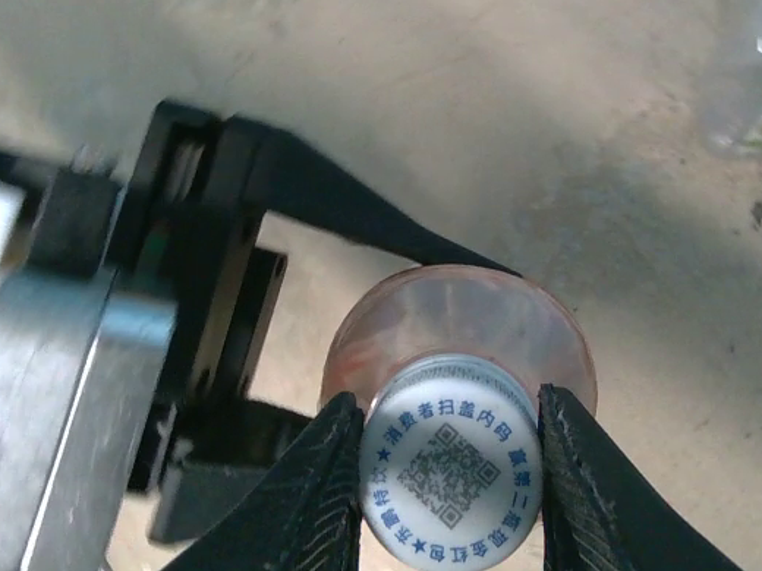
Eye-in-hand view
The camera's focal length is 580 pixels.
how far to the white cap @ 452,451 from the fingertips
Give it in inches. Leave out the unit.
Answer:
0.6
